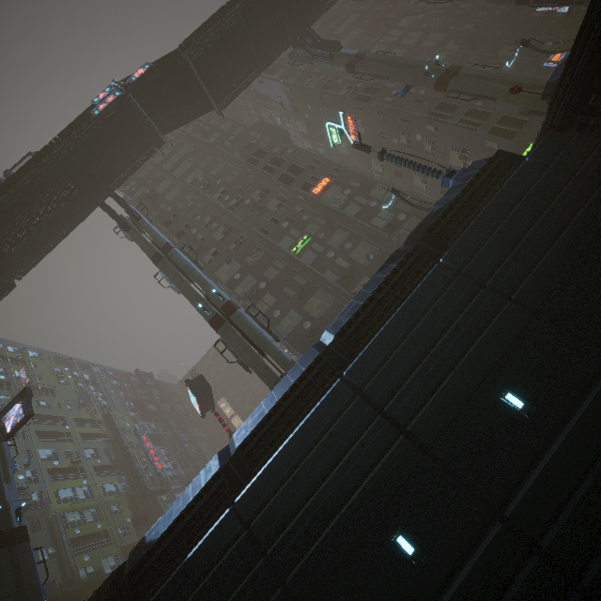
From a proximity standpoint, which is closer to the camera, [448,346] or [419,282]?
[448,346]

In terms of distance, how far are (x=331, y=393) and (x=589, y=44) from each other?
14.9 m

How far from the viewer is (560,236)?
1106 centimetres

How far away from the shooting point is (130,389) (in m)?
64.0

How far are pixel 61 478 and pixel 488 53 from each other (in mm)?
67635

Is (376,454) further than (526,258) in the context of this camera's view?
No

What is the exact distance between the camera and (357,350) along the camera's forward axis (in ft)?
39.4

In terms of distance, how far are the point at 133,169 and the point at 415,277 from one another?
2995 cm

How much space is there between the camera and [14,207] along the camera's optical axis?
2467 centimetres

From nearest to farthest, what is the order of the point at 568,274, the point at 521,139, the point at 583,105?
the point at 568,274 < the point at 583,105 < the point at 521,139

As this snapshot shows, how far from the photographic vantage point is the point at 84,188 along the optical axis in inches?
1049

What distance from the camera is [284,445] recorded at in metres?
11.0

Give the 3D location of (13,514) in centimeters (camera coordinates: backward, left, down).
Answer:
(-1861, 1777, 1323)

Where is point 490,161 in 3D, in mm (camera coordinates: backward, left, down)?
(-13883, -8785, -6399)

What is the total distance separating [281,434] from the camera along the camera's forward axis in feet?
38.3

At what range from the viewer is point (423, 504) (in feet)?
30.1

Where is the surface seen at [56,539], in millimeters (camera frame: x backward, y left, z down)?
(-30406, 24658, 24182)

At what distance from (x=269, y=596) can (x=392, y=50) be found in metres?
50.7

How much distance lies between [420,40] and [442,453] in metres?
46.3

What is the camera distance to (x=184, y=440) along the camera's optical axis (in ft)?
192

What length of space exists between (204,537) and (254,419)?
13.7ft

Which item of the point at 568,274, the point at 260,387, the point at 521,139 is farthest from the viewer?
the point at 260,387
